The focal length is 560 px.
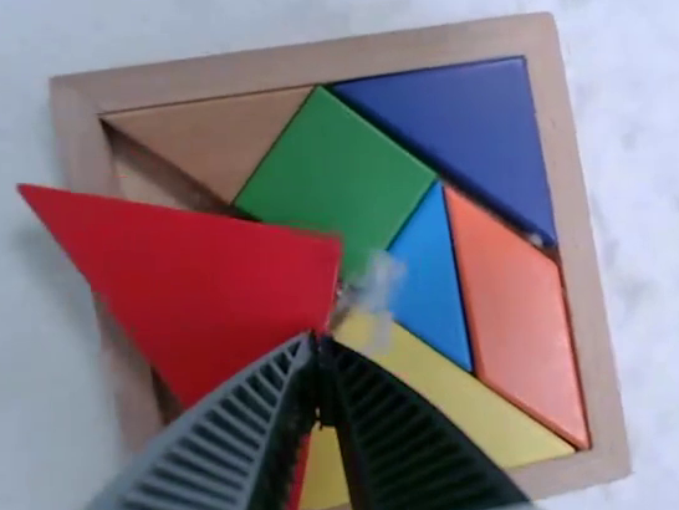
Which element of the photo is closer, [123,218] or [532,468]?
[123,218]

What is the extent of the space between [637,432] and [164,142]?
0.431ft

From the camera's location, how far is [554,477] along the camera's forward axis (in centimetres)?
13.7

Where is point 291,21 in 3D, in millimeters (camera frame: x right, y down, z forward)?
(-10, -51, 123)

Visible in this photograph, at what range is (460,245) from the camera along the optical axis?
5.03 inches

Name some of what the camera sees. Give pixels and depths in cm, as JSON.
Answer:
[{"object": "square wooden tray", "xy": [76, 102], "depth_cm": 11.5}, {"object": "yellow triangle", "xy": [449, 397], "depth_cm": 13.3}, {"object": "red triangle", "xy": [188, 278], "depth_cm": 11.8}, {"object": "green square", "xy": [332, 177], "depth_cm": 12.2}, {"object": "brown triangle", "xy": [205, 136], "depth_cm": 11.9}, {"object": "orange parallelogram", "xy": [519, 314], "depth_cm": 13.2}]

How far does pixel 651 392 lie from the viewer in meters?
0.141

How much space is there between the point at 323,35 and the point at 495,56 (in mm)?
38

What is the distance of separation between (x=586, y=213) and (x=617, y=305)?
0.083 ft

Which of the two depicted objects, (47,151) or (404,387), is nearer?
(404,387)

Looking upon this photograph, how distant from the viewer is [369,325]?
128 millimetres

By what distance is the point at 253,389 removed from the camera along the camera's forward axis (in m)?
0.104

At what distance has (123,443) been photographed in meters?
0.126

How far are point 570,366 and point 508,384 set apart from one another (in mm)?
16

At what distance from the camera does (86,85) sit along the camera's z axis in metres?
0.115

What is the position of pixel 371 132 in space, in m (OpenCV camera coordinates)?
(0.007, -0.026, 0.122)

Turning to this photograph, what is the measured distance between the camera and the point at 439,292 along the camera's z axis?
5.08 inches
